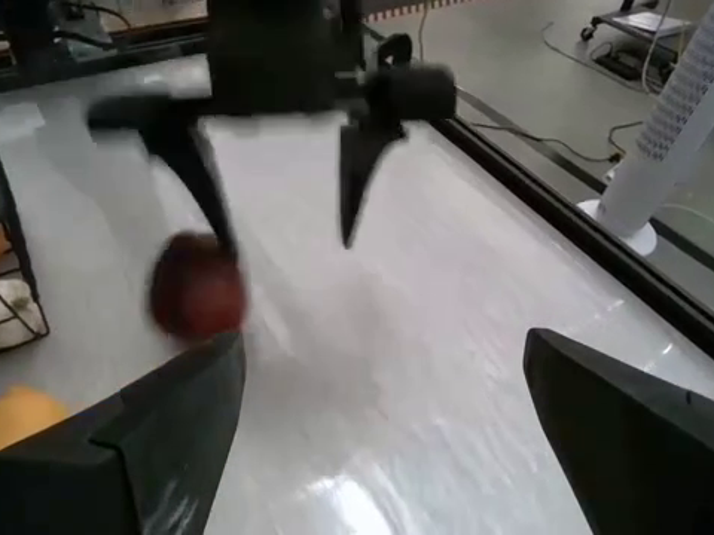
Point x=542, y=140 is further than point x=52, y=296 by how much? Around 187.2 cm
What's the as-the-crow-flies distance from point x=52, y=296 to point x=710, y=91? Around 143.3 cm
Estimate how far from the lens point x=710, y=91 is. Around 118.7 cm
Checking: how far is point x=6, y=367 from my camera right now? Around 33.1 cm
